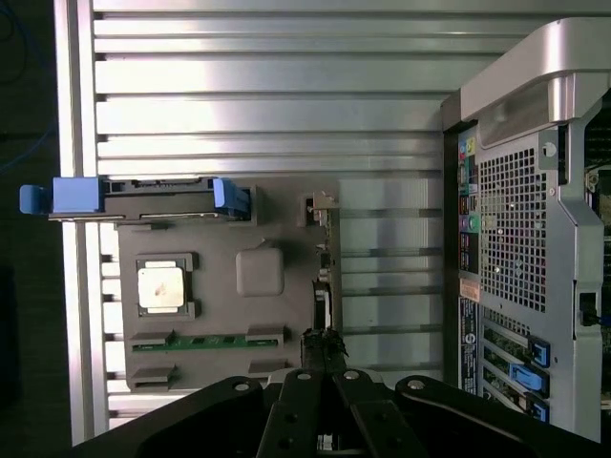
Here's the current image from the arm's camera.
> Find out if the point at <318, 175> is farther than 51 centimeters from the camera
no
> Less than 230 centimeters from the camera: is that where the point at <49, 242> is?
yes
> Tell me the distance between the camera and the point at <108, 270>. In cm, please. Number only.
37.5
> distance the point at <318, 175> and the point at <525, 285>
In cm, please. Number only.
20.7
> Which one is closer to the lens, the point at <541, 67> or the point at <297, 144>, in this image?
point at <541, 67>
